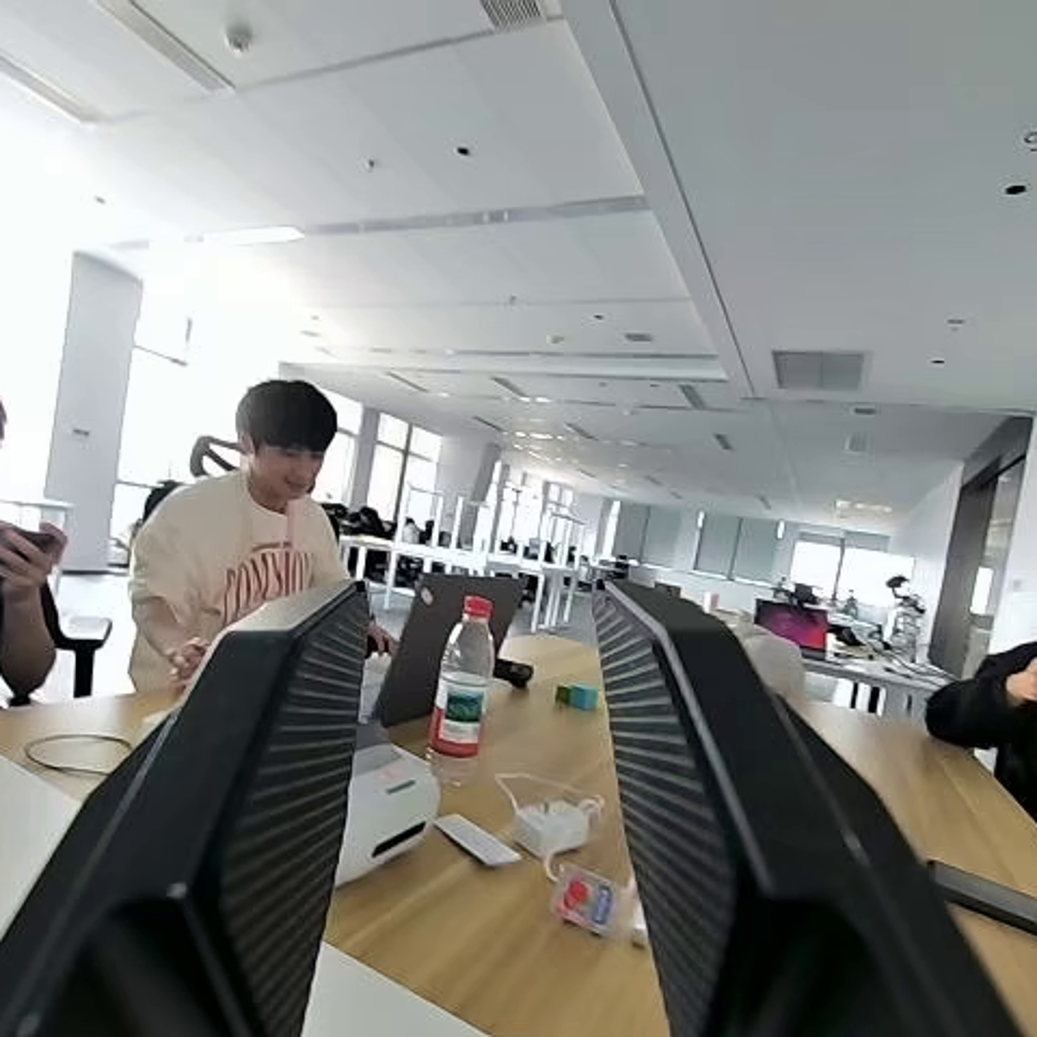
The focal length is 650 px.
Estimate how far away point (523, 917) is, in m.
0.536
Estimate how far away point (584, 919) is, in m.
0.534
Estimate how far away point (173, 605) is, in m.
1.080
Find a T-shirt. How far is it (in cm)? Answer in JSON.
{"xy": [219, 556], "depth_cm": 113.2}
